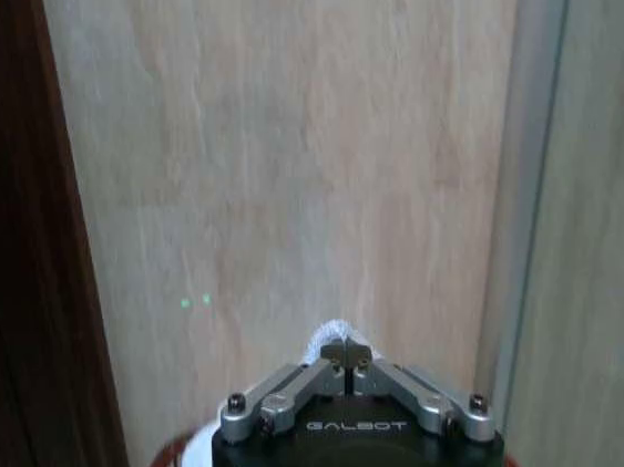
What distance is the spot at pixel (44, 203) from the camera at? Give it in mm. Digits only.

374

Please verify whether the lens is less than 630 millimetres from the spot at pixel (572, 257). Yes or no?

yes

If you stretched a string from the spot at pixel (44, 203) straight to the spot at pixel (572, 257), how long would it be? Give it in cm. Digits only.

65.5

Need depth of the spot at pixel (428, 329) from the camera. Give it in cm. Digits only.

49.4

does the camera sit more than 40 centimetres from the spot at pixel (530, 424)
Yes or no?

yes

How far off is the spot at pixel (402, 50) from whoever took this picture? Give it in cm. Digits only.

39.9

